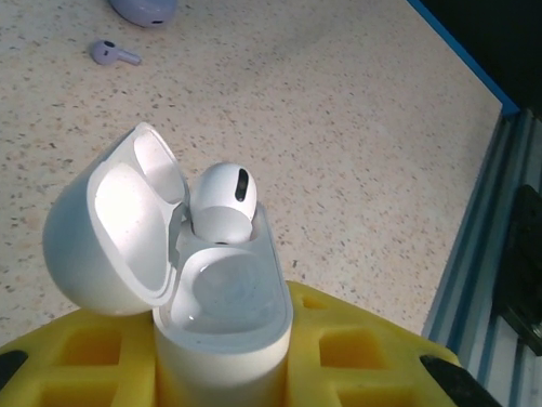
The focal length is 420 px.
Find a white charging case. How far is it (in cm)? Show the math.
Pixel: (124, 254)
Edge pixels: (90, 166), (282, 387)
Apparent size = sqrt((282 - 90)^2 + (387 - 166)^2) = 293 px
Real size: about 4.3 cm
Depth = focal length * real size / apparent size = 420 * 4.3 / 293 = 6.2 cm
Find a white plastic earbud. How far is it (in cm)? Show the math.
Pixel: (223, 195)
Edge pixels: (191, 198), (255, 206)
Apparent size = sqrt((255 - 191)^2 + (206 - 198)^2) = 64 px
Real size: about 1.4 cm
Depth = focal length * real size / apparent size = 420 * 1.4 / 64 = 9.2 cm
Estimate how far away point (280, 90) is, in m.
0.339
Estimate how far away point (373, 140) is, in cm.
37.1
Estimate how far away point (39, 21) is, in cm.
25.5
